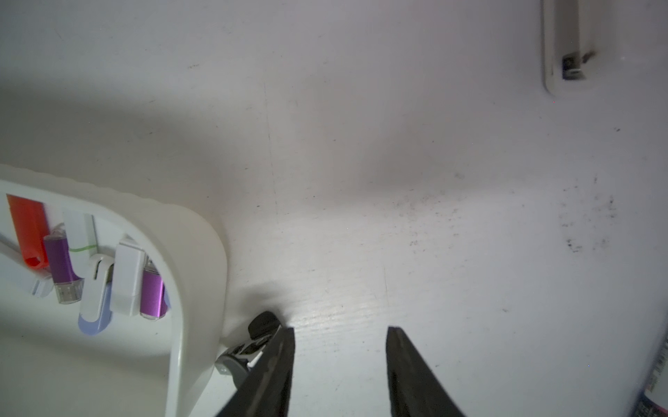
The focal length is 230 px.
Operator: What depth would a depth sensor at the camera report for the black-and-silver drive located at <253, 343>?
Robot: 16.6 cm
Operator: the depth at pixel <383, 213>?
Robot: 16.1 cm
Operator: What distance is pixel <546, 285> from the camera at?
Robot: 16.1 cm
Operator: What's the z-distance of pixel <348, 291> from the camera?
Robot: 16.9 cm
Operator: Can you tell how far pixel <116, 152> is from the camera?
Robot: 16.4 cm
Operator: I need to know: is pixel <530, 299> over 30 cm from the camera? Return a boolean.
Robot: false
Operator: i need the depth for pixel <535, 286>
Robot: 16.2 cm
